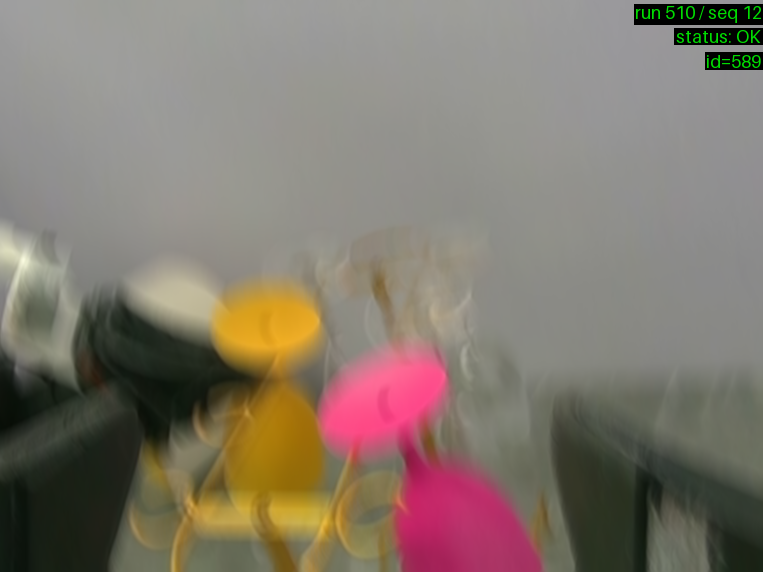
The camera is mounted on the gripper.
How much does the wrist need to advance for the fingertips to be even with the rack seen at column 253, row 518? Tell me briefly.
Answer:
Something like 6.0 cm.
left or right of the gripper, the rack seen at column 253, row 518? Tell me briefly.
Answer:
Going by the photo, left.
